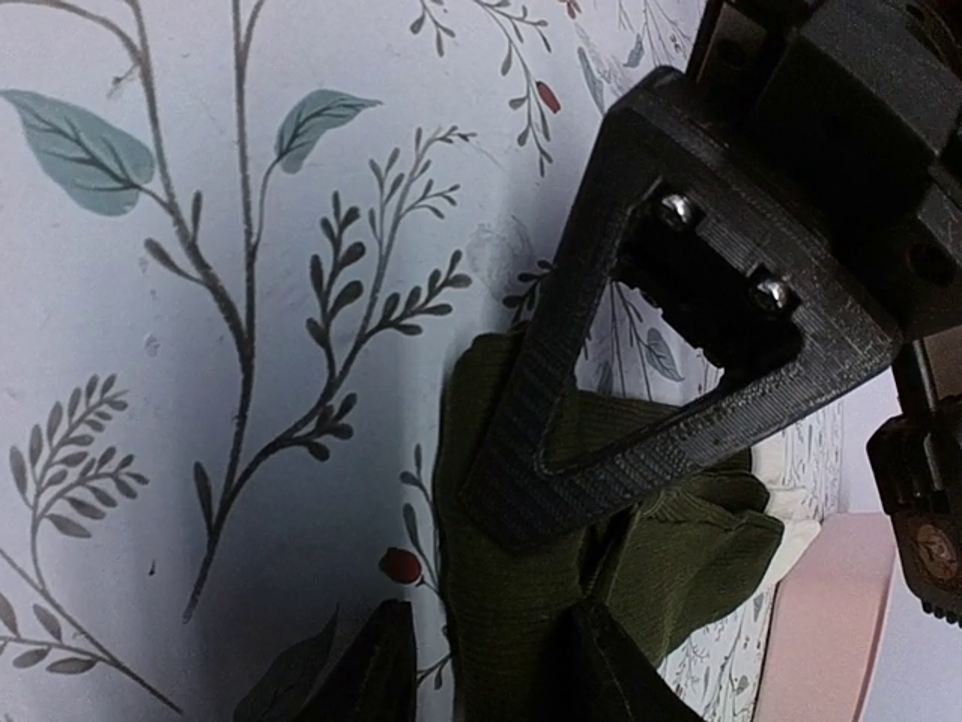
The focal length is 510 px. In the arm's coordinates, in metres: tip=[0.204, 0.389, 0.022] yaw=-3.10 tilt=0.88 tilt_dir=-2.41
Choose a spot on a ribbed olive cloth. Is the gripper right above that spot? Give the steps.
Ribbed olive cloth: at (672, 564)
Spot straight below the gripper: (487, 617)
Error right in the image ≈ 0.083 m
Error up in the image ≈ -0.011 m (as if seen from straight overhead; perspective puts the point's pixel above the landing spot)
Image right, in the arm's axes = (cos(yaw), sin(yaw)) = (cos(-3.10), sin(-3.10)) = (-0.999, -0.042)
Image up, in the arm's axes = (-sin(yaw), cos(yaw)) = (0.042, -0.999)
Move = error right · image right + error up · image up = 0.083 · (-0.999, -0.042) + (-0.011) · (0.042, -0.999) = (-0.083, 0.008) m
Goal = tip + move = (0.204, 0.389) + (-0.083, 0.008) = (0.121, 0.397) m
Distance to move = √((-0.083)² + 0.008²) = 0.083 m
Lined up (within 0.02 m)? 0.083 ≥ 0.02, so no
